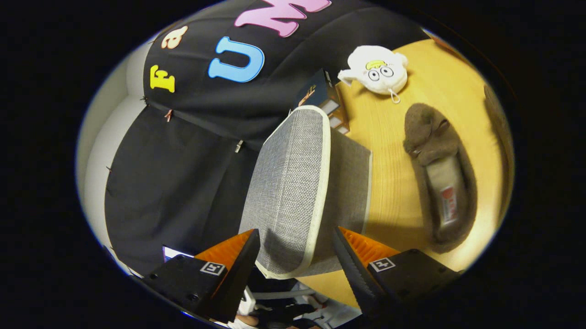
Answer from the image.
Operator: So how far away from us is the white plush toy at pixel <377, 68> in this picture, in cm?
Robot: 21.8
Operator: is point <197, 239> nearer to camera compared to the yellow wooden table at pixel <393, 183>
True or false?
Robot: False.
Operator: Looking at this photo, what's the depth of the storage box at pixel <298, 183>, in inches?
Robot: 6.2
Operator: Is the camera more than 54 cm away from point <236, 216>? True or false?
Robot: True.
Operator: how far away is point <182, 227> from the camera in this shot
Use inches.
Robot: 29.7
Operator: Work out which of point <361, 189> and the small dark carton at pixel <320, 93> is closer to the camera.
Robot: point <361, 189>
